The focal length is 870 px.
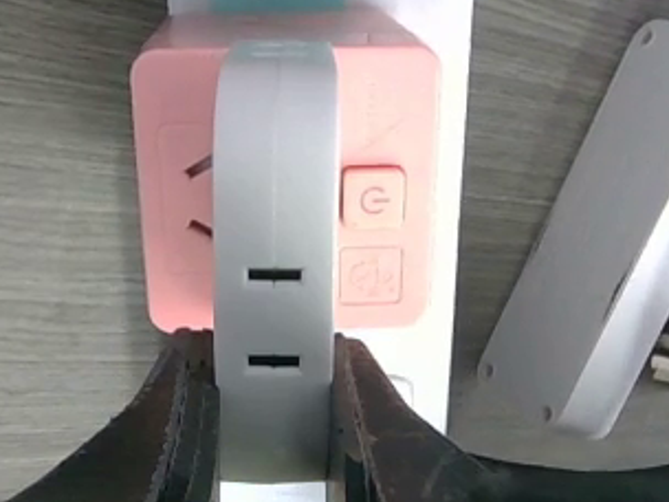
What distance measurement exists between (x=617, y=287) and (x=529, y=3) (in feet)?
0.349

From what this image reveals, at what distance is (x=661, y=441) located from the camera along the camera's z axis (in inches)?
17.75

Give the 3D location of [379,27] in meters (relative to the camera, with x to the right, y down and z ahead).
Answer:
(0.009, -0.045, 0.176)

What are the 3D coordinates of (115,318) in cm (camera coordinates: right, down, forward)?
(-7.0, 2.1, 27.4)

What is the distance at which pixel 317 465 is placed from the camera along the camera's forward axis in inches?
5.08

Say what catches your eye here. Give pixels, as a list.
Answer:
- grey band (276, 148)

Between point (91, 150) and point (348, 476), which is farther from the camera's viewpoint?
point (91, 150)

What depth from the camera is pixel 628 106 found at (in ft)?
1.091

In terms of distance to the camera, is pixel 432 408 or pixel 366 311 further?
pixel 432 408

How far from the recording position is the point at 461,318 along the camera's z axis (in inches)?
13.73

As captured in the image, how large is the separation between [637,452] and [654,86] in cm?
20.4

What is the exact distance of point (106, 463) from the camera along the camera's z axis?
3.37 inches

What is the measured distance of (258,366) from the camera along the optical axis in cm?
12.3

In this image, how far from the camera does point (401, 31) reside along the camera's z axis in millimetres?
173

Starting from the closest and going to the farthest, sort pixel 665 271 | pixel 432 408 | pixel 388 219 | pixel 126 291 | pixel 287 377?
pixel 287 377 < pixel 388 219 < pixel 432 408 < pixel 126 291 < pixel 665 271

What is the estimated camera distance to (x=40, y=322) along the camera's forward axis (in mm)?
262

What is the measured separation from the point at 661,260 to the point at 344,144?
0.189 m

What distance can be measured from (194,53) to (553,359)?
0.687 ft
